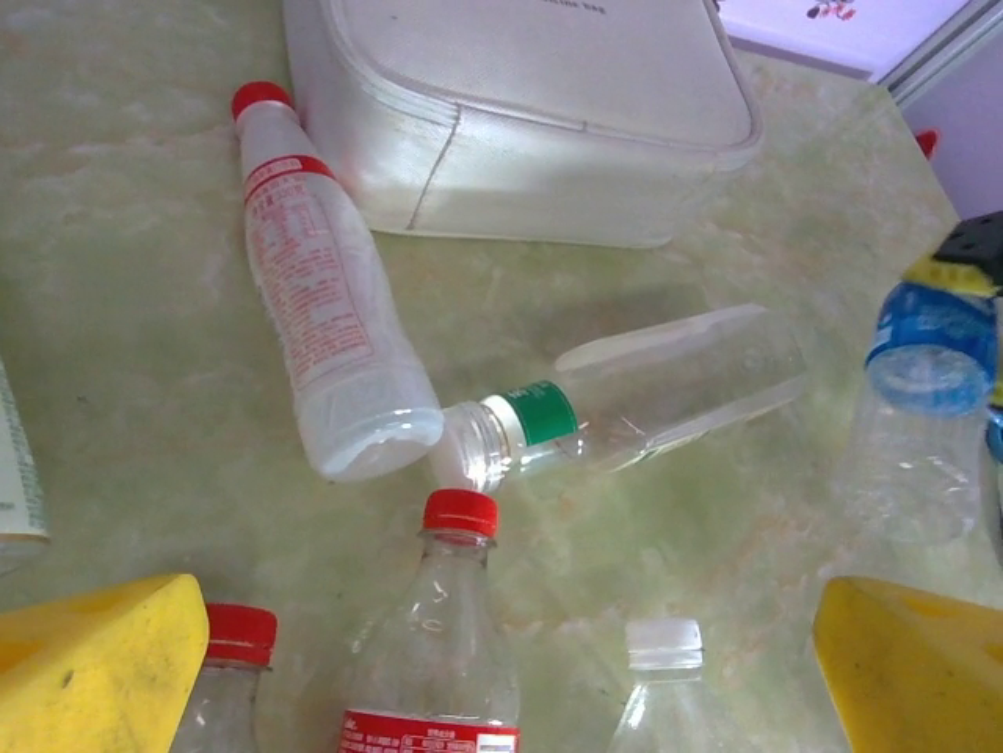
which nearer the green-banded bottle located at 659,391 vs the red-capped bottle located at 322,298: The red-capped bottle
